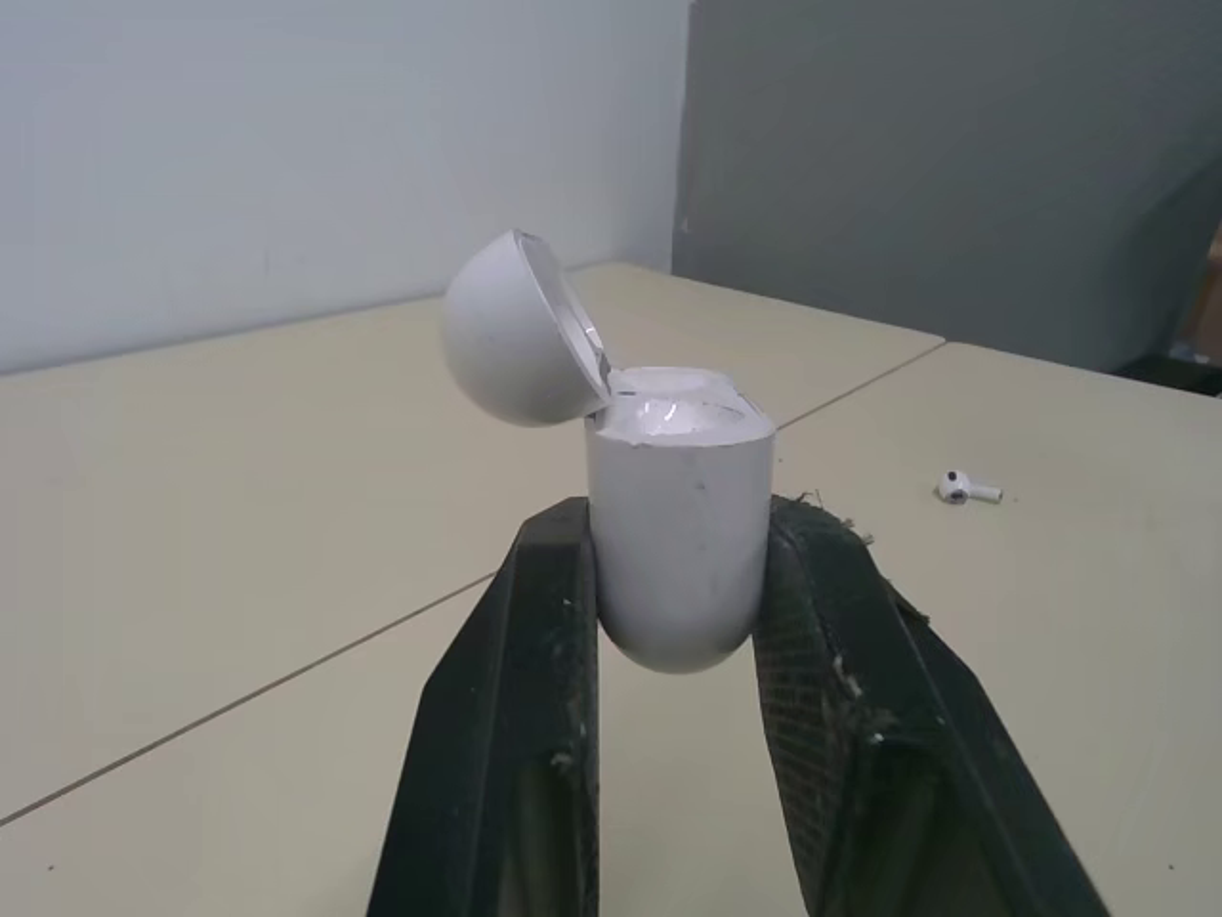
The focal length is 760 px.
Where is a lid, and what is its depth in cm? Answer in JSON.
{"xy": [520, 339], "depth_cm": 7.3}
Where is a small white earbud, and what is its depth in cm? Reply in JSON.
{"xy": [957, 488], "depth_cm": 35.2}
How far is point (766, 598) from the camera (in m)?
0.082
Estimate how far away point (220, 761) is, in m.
0.219
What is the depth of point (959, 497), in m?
0.355
